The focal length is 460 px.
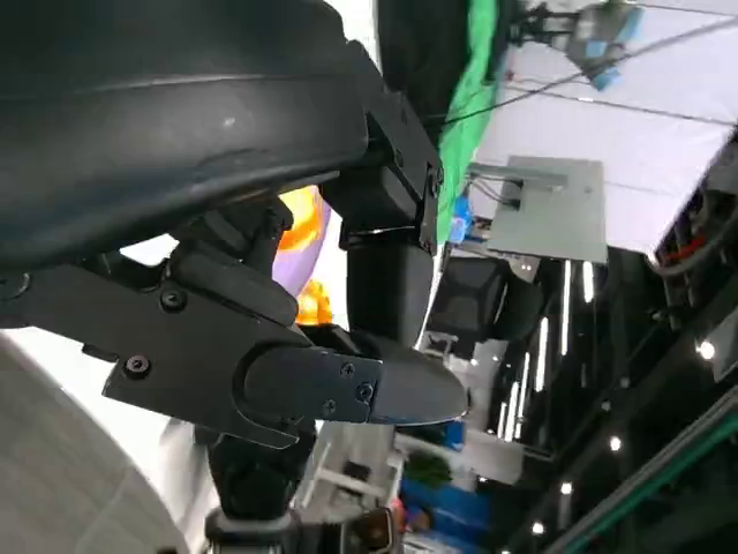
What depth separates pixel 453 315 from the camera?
2.11m

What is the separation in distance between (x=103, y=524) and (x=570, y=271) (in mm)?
4656

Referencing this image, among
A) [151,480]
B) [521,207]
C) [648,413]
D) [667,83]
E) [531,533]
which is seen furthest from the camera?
[531,533]

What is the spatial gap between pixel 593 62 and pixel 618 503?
321.2 centimetres

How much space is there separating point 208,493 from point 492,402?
5091 mm

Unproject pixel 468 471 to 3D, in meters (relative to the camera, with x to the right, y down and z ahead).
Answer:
(1.027, 2.123, 4.969)

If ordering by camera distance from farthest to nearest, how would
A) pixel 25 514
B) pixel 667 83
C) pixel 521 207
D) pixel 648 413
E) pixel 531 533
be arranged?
pixel 531 533 → pixel 648 413 → pixel 667 83 → pixel 521 207 → pixel 25 514

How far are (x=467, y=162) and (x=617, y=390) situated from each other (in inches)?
133.52

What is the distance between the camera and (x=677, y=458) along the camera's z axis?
9.060ft

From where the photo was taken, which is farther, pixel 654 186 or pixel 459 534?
pixel 459 534

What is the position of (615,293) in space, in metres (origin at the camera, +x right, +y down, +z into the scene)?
(2.227, 0.139, 4.192)

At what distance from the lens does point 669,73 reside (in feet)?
5.92

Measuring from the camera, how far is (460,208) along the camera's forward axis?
4.690ft

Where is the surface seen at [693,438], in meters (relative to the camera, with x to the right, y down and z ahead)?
(1.864, 0.936, 2.628)

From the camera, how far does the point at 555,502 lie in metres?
4.24

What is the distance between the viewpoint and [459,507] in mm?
4837

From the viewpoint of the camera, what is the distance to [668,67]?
70.56 inches

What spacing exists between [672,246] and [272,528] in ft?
14.51

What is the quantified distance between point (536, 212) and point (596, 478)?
11.309 ft

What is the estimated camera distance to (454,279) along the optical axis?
77.86 inches

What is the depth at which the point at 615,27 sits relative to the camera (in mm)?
1073

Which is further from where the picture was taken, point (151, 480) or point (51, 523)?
point (51, 523)

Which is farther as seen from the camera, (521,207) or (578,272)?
(578,272)
